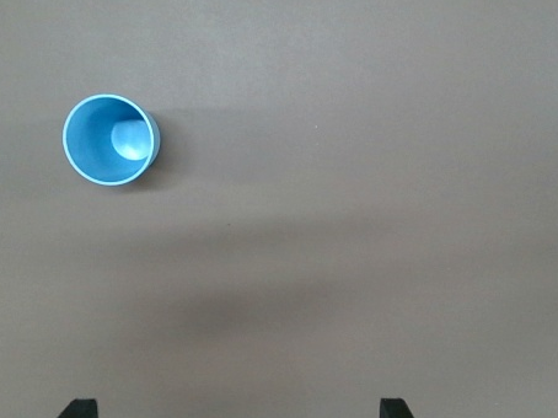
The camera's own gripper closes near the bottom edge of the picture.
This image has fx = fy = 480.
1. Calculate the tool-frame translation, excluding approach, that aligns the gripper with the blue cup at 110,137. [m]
Move the gripper 0.163 m to the left and 0.130 m up.
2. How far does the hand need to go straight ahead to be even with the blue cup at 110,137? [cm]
Estimated 35.8 cm.
